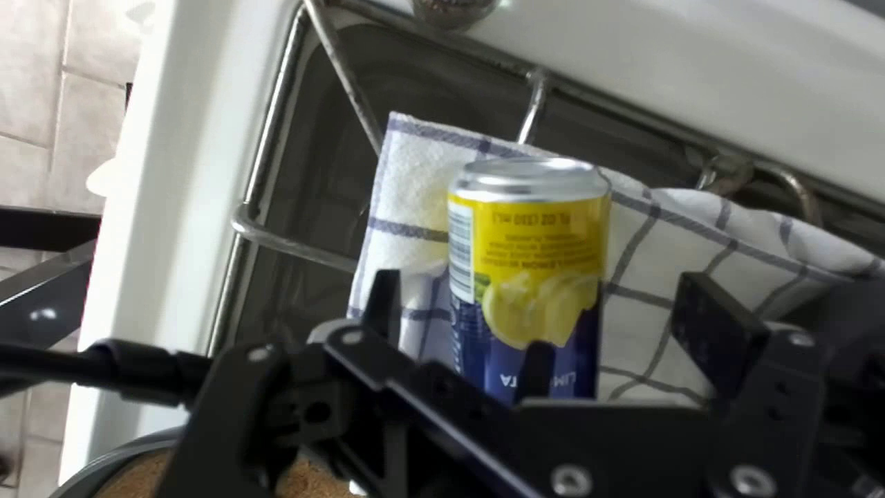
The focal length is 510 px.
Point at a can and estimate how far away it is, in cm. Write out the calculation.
Location: (529, 205)
Endpoints: (449, 281), (601, 281)
Apparent size = 601 − 449 = 152 px
Physical size ≈ 5.5 cm
Depth = focal length × physical size ÷ apparent size = 510 × 5.5 ÷ 152 = 18.5 cm
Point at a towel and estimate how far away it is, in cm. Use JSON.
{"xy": [683, 230], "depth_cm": 21.8}
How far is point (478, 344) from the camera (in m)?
0.182
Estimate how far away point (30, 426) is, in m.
1.299
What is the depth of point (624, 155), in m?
0.253
